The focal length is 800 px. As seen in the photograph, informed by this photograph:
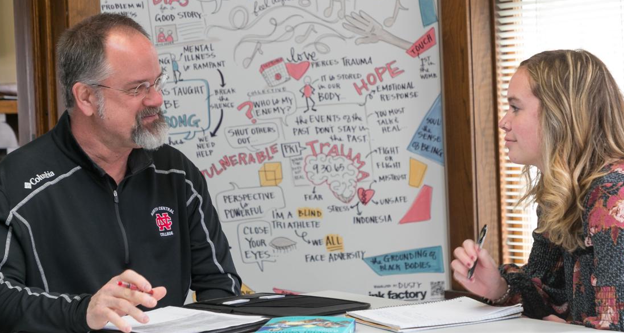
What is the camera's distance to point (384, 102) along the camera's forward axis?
322cm

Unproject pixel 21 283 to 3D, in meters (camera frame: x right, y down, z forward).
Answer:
(-0.69, 0.28, 1.92)

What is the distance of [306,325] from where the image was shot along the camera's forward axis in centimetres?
157

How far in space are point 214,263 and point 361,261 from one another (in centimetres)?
102

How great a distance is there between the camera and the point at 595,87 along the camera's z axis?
187cm

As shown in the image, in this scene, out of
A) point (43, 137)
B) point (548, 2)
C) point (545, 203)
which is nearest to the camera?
point (545, 203)

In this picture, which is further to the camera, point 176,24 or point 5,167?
point 176,24

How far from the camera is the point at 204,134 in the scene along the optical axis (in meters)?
3.38

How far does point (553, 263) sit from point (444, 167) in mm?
1214

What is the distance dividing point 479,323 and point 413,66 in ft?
5.46

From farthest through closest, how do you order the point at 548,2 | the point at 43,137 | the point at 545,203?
the point at 548,2 > the point at 43,137 > the point at 545,203

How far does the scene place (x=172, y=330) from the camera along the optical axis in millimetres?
1641

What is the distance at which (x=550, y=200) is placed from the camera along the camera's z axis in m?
1.79

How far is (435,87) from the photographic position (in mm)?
3169

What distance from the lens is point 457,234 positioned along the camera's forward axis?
3147mm

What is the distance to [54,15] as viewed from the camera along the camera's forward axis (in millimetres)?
3478

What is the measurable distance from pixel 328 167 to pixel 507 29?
0.90m

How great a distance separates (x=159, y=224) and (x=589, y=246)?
1.16 metres

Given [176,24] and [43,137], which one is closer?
[43,137]

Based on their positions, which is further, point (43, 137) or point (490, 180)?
point (490, 180)

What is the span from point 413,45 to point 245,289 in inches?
48.5

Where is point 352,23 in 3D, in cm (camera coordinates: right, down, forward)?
(16, -58, 324)

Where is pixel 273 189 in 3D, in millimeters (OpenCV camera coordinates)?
(-162, 96, 3338)
